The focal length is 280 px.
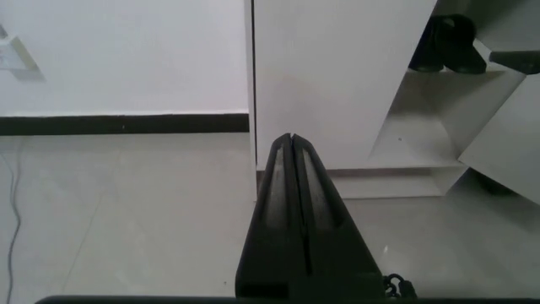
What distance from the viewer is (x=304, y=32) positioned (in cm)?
36.5

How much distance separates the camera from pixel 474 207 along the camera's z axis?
2.198 feet

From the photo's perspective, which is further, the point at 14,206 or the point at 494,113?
the point at 14,206

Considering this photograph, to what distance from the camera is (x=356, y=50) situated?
388mm

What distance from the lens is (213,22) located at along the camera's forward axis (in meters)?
0.576

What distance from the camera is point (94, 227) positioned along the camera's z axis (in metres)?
0.594

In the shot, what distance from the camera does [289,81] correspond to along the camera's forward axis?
0.417m

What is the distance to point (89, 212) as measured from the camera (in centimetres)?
61.5

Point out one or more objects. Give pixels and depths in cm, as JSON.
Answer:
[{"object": "slippers", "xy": [446, 42], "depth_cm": 46.7}]

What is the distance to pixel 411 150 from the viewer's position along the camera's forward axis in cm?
58.2

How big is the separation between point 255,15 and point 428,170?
23.74 inches

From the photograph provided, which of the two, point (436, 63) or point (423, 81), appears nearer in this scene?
point (436, 63)

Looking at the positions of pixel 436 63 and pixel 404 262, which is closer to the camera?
pixel 436 63

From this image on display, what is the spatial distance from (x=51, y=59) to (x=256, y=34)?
53.7 centimetres

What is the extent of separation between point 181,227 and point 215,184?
128 millimetres

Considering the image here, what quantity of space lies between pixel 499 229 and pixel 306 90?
23.31 inches

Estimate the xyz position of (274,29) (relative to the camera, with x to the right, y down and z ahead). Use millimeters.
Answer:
(7, -164, 359)

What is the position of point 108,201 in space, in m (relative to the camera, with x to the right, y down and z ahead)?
(-0.373, 0.108, 0.633)
